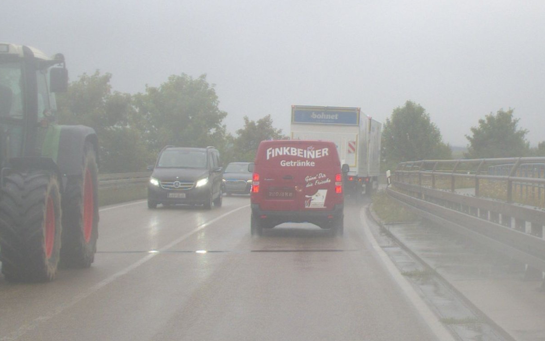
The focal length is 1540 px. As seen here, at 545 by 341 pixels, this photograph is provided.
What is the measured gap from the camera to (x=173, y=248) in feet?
79.8

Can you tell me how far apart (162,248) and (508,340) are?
40.2 feet

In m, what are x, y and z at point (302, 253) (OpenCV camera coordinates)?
(0.58, 1.58, 29.33)

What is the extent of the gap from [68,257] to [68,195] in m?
0.75

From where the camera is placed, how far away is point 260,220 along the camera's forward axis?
2935 cm

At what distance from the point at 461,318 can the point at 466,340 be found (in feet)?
5.10

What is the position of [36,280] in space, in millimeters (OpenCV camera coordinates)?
(-2783, 1292, 18268)

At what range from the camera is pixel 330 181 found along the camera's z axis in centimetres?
2934

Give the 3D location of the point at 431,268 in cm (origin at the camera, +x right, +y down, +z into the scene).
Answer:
(202, 123, 1950)

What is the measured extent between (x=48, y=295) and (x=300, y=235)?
44.7 ft

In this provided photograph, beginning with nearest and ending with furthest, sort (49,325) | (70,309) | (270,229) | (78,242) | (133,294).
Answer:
(49,325)
(70,309)
(133,294)
(78,242)
(270,229)

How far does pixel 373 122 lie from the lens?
182ft

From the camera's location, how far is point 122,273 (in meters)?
19.1

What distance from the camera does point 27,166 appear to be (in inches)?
804

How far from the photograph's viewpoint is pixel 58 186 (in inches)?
741

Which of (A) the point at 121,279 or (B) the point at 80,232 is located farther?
(B) the point at 80,232

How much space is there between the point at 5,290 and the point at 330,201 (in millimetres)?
13199

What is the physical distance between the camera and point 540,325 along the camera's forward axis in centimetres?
1277

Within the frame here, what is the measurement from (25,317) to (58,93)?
695 centimetres

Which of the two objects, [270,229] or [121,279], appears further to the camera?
[270,229]

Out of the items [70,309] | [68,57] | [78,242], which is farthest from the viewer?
[68,57]

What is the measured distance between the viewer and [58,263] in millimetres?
18794

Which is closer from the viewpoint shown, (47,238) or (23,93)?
(47,238)
